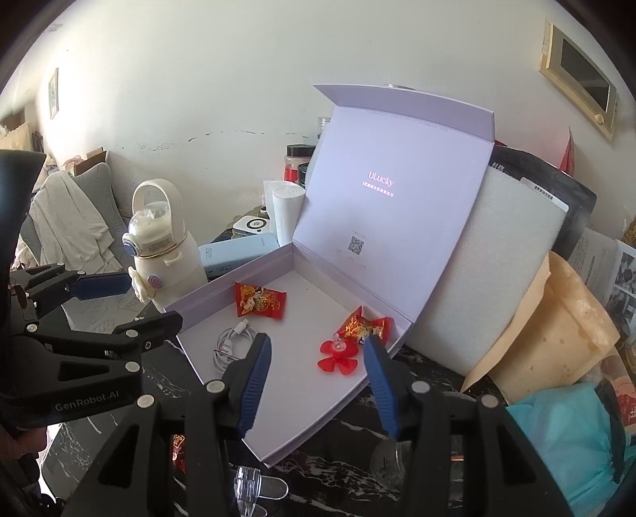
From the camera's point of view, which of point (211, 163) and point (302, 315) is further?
point (211, 163)

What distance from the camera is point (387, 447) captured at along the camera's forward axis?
0.146 m

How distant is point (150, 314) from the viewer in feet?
1.062

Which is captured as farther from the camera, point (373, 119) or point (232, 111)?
point (232, 111)

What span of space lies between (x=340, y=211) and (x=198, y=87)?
525 mm

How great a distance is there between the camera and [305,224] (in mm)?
358

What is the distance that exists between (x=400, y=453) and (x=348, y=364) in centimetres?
15.7

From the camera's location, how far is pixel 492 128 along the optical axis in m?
0.150

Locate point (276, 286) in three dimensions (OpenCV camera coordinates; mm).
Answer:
(-63, 17, 381)

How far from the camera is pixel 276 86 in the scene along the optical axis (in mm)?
394

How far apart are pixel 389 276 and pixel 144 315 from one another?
1.221 feet

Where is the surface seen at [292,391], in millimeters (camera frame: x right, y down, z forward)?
(-27, 133, 257)

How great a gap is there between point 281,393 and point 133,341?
19.7 cm

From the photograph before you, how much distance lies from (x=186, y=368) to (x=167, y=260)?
13.9cm

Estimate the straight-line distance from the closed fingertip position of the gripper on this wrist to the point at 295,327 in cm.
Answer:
20.0

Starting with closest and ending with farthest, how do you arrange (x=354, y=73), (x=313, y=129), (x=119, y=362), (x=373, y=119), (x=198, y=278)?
(x=119, y=362), (x=373, y=119), (x=198, y=278), (x=354, y=73), (x=313, y=129)

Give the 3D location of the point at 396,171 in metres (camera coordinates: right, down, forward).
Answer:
(0.091, -0.119, 0.251)

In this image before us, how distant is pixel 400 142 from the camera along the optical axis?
242 millimetres

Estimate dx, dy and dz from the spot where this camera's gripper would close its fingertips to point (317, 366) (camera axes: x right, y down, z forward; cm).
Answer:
(-0.1, 7.4, 15.3)

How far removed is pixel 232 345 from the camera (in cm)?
29.2

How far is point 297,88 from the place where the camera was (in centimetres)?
38.7

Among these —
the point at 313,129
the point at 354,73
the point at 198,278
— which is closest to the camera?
the point at 198,278

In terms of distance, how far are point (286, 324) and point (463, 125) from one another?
32.4 centimetres

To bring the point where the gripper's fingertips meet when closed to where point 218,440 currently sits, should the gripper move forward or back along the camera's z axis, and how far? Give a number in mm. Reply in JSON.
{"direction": "back", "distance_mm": 76}

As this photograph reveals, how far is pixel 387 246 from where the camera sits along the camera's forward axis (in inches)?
10.83

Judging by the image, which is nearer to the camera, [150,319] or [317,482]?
[150,319]

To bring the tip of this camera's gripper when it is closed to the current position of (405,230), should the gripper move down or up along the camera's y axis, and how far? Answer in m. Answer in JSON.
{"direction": "up", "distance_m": 0.087}
